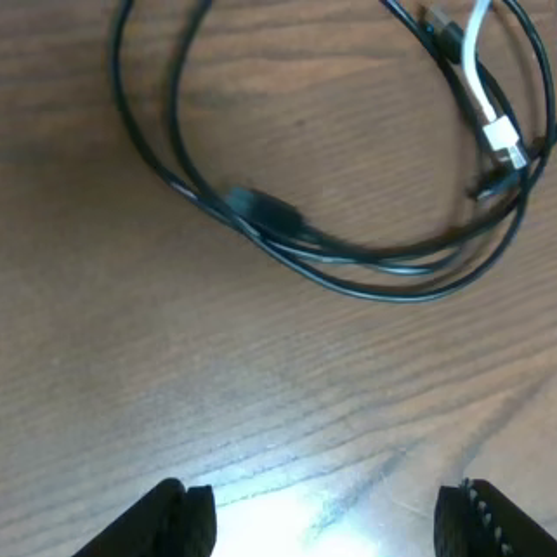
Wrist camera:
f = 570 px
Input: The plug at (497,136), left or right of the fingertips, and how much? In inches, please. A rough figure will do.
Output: Maybe 4 in to the right.
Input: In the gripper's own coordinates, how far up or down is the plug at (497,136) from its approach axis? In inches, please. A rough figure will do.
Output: Move 1 in up.
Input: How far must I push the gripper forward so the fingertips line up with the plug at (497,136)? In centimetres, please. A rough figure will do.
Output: 24 cm from the fingertips.
